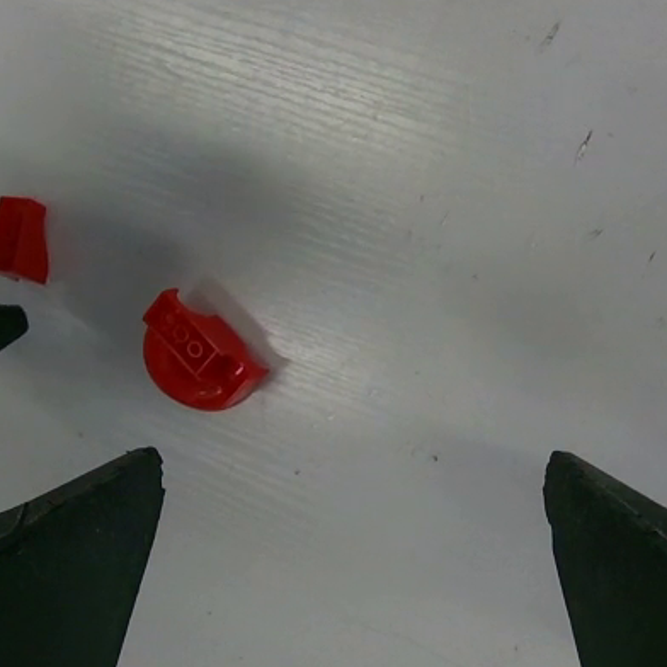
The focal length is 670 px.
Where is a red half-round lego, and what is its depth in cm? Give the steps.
Position in the image: (199, 361)
Opposite edges: (149, 311), (239, 401)
Size in pixels = √((239 - 149)² + (401 - 311)²) = 127 px
Physical size ≈ 4.9 cm
Depth = focal length · physical size / size in pixels = 670 · 4.9 / 127 = 25.9 cm
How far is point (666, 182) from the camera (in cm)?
21.5
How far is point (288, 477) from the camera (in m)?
0.28
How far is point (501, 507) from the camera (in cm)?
25.5
